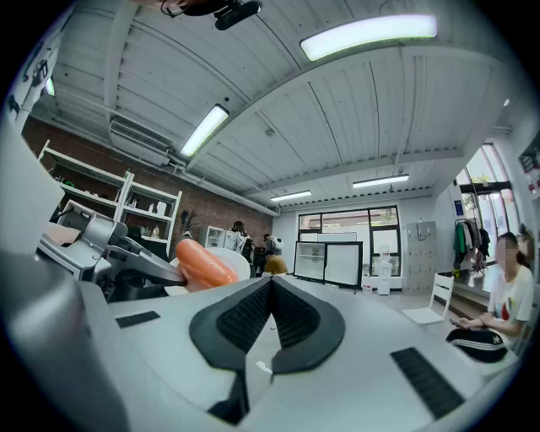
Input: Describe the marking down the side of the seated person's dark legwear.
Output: White stripes
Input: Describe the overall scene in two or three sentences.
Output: This is a wide fisheye view of a bright indoor room with a white ribbed ceiling, long ceiling lights and a brick wall with white shelving on the left. A dark two-fingered gripper is in the foreground, with a smooth orange object just beyond it to the left. A person sits on the right near a white chair and some hanging clothes, and large windows are visible at the back.
Input: which one is more distant the point seen at (204, 264) or the surface at (336, 141)
Tell me briefly.
Output: The surface at (336, 141) is farther.
Input: I want to know how far the surface at (211, 130) is from the point seen at (204, 264). Give it in meters. Tell me briefly.
Output: Just about 1.78 metres.
Input: Give me the depth of the surface at (211, 130). Give it in meters. Tell me briefly.
Output: The camera is 1.35 metres from the surface at (211, 130).
Input: Tell which is farther away: the surface at (294, 264) or the surface at (322, 163). Tell me briefly.
Output: The surface at (322, 163) is further away.
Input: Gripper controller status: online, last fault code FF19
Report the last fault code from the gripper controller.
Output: FF19
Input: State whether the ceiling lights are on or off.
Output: They are on
